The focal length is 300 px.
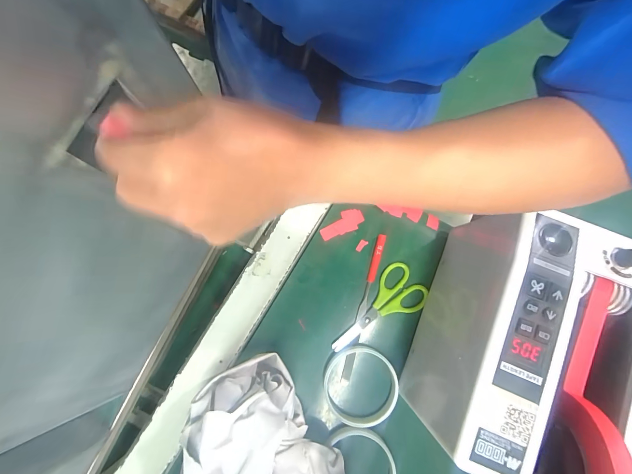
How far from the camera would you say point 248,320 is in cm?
36.1

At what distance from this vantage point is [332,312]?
0.367 meters

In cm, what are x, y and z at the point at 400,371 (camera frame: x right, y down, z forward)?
(9.7, 15.5, 34.5)

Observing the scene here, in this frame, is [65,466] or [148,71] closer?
[148,71]

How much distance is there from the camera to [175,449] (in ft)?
1.104

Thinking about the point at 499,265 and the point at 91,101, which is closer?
the point at 91,101

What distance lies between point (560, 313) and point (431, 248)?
0.532 feet

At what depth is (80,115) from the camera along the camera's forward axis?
0.529ft

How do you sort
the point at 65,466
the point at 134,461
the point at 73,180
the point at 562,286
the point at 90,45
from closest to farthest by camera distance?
the point at 90,45
the point at 73,180
the point at 562,286
the point at 65,466
the point at 134,461

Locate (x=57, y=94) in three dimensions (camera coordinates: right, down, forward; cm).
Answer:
(-12.7, -7.0, 14.7)

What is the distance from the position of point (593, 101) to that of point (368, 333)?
28.6 cm

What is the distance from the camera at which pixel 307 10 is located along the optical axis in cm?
18.1

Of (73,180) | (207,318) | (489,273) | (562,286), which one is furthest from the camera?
(207,318)

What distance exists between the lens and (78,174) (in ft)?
0.567

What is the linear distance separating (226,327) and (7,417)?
0.610 ft

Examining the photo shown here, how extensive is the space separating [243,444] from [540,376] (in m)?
0.241

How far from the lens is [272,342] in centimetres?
36.1

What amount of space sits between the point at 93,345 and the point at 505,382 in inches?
12.98

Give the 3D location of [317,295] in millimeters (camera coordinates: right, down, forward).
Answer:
(2, 73, 373)

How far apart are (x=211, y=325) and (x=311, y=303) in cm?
12.2

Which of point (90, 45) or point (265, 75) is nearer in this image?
point (90, 45)

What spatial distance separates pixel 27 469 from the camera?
0.821 feet

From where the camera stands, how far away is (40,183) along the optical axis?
6.17 inches
